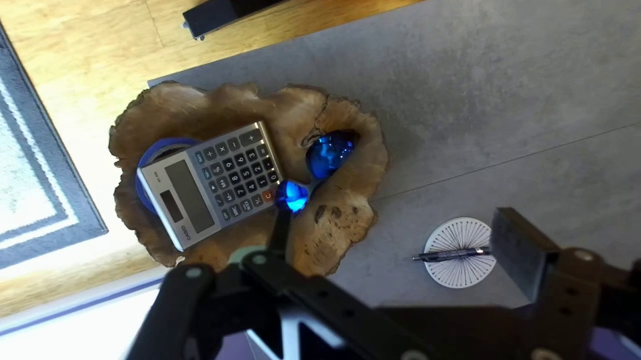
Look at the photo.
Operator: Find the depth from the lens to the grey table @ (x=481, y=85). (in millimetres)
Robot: About 465 millimetres.
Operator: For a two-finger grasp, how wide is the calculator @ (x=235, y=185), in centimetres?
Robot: Probably around 14.2 centimetres.
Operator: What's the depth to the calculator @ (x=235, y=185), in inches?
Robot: Estimated at 16.9 inches.
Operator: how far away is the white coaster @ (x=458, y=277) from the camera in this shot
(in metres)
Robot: 0.512 metres from the camera.
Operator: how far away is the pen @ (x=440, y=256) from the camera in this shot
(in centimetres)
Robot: 50.2 centimetres.
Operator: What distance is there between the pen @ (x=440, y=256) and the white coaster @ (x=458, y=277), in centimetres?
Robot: Approximately 4.4 centimetres.
